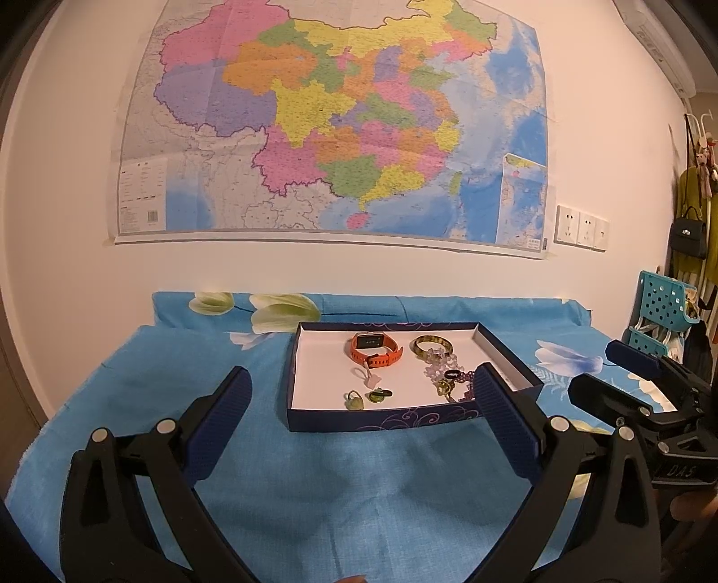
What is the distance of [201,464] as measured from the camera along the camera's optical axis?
61mm

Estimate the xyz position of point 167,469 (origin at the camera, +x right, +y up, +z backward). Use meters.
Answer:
(-0.048, -0.045, -0.045)

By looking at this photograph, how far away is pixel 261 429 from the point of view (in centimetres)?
23.0

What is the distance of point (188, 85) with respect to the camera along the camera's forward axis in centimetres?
32.8

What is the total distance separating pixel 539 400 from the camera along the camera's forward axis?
282 millimetres

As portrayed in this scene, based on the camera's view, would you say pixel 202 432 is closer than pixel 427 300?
Yes

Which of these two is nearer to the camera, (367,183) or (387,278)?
(367,183)

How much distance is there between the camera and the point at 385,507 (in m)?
0.163

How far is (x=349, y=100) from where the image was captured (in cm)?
38.3

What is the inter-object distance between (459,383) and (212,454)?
12.43 inches

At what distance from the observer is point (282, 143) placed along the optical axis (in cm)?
39.6

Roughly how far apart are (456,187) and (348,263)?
0.783 ft

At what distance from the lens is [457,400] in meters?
0.292

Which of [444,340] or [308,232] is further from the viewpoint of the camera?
[308,232]

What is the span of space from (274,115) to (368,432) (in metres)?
0.475

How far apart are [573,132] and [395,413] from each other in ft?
2.386

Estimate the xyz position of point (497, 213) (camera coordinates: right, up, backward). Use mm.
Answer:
(268, 147, -480)

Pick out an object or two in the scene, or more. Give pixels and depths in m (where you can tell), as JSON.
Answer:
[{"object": "teal perforated rack", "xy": [663, 309]}, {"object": "dark blue shallow box", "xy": [382, 419], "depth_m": 0.241}, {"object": "pink charm", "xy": [369, 379], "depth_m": 0.313}, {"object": "yellow-green bangle", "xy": [431, 346]}, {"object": "large map", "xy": [332, 125], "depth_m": 0.396}, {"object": "orange watch", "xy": [374, 350]}]
